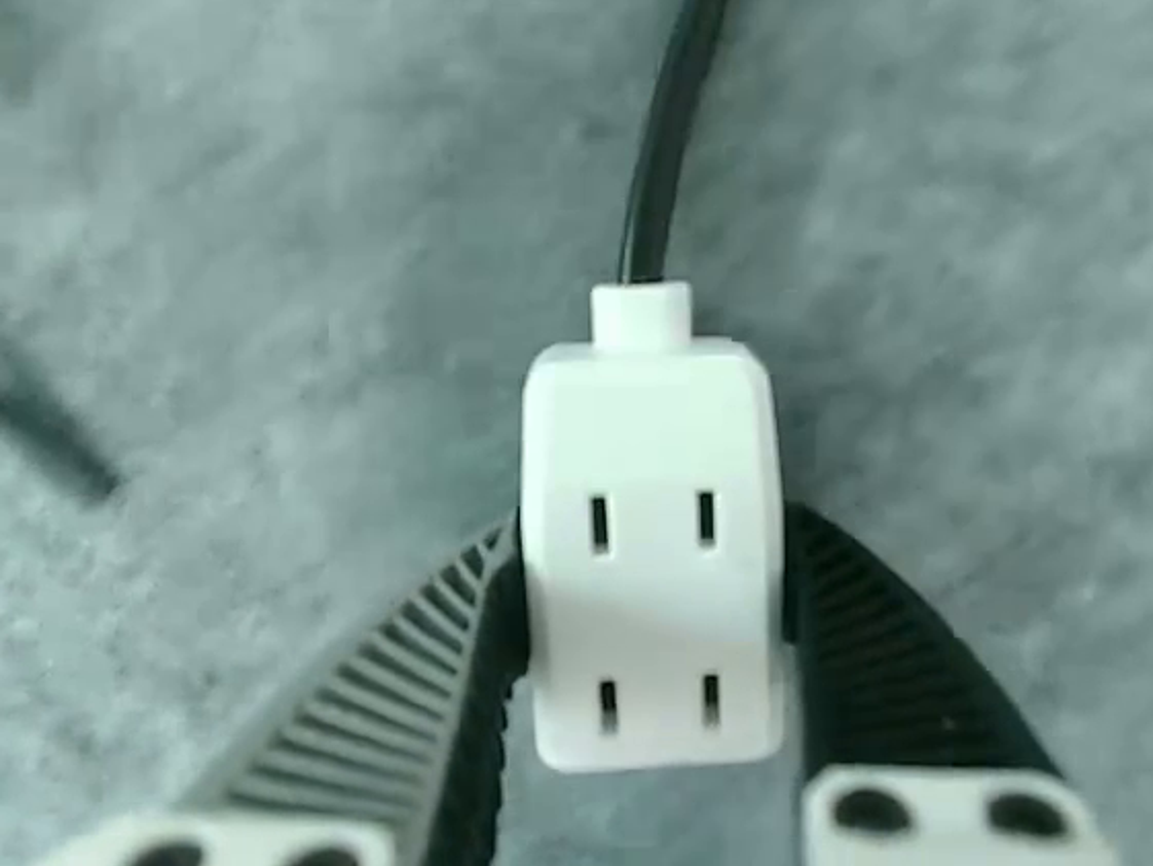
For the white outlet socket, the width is 2.7 cm.
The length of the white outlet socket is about 5.2 cm.
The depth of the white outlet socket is 9.5 cm.
